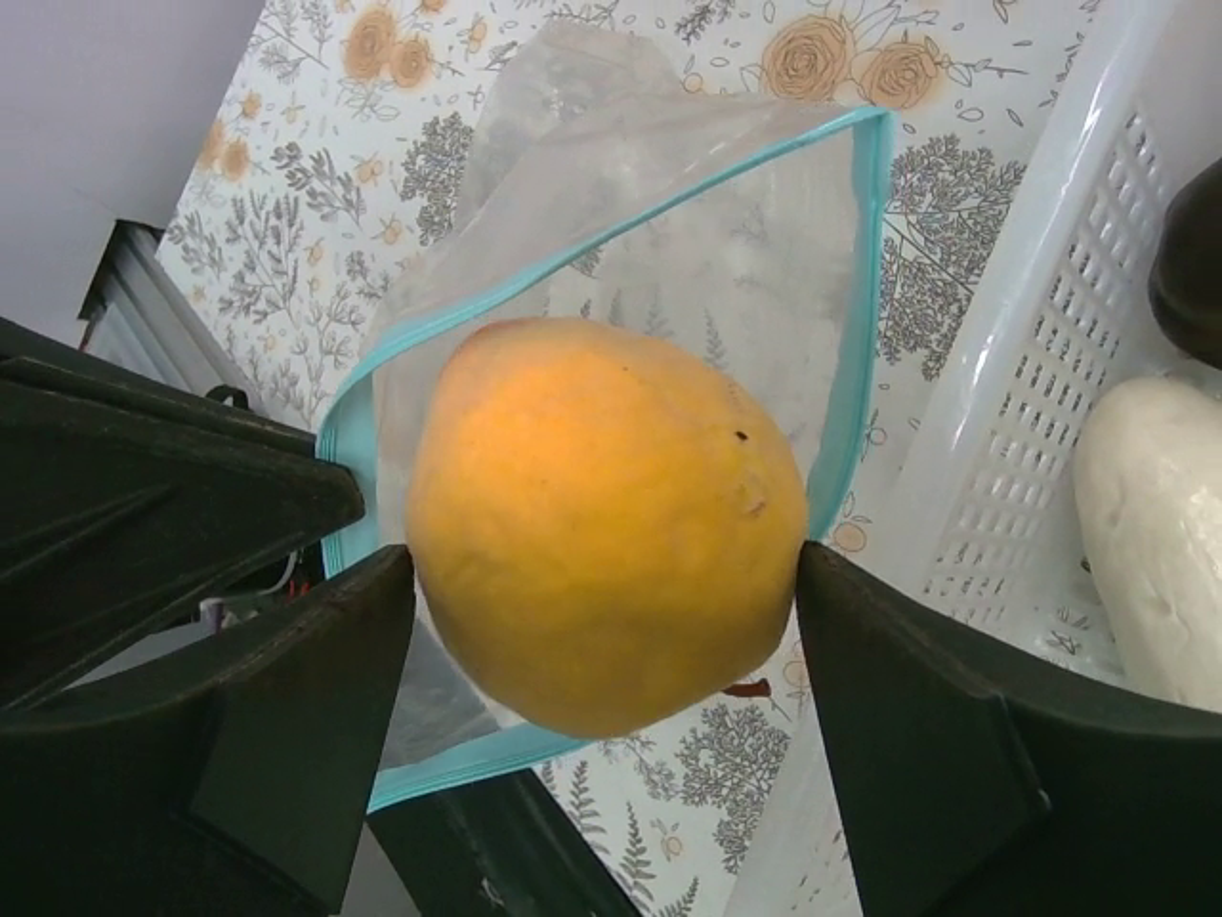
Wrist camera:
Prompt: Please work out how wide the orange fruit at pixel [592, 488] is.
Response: approx. 7.0 cm

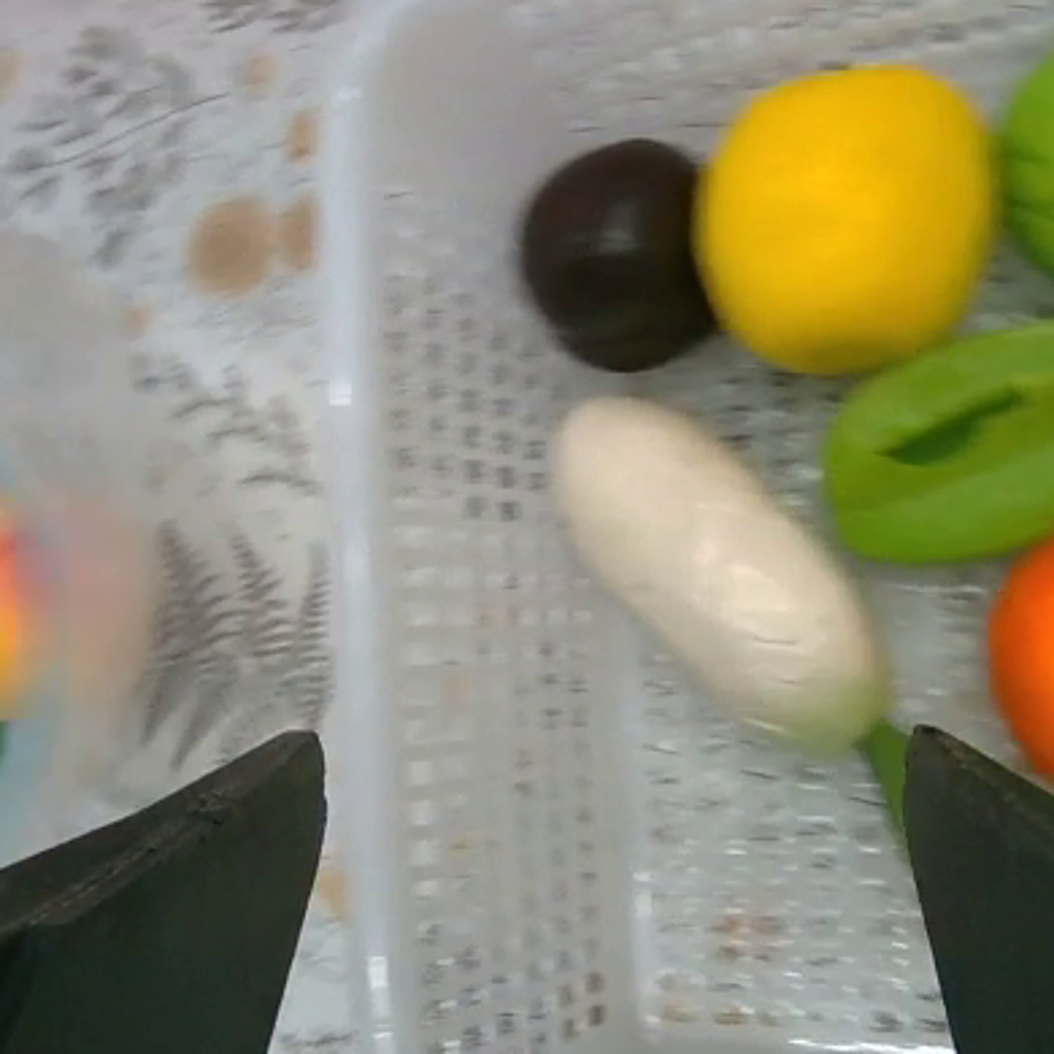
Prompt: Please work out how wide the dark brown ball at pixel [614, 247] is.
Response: approx. 5.0 cm

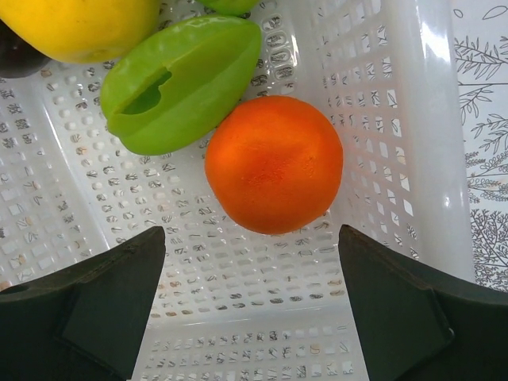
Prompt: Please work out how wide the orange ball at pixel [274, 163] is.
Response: approx. 6.9 cm

